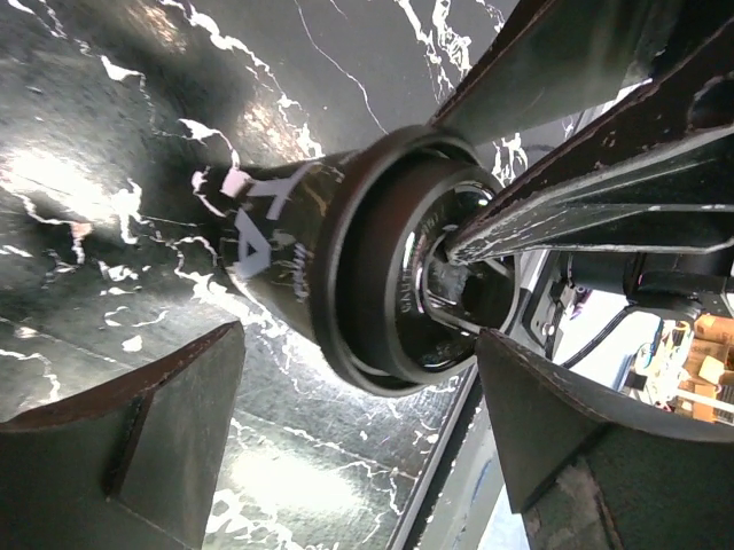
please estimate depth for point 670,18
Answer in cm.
~12.5 centimetres

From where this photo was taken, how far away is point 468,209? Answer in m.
~0.143 metres

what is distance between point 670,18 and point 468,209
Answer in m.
~0.076 metres

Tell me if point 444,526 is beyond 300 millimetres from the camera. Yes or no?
Yes

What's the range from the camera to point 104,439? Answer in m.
~0.068 metres

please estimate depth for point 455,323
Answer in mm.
~149 millimetres

